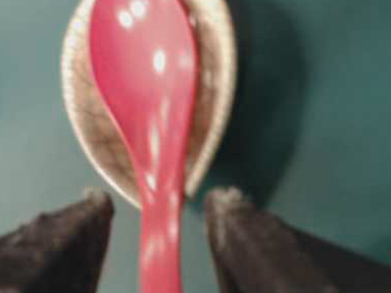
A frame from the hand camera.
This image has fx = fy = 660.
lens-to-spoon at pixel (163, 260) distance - 18.8 cm
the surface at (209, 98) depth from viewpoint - 21.4 cm
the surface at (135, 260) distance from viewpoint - 23.4 cm
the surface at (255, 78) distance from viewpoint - 23.4 cm
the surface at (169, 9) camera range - 22.3 cm
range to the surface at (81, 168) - 25.4 cm
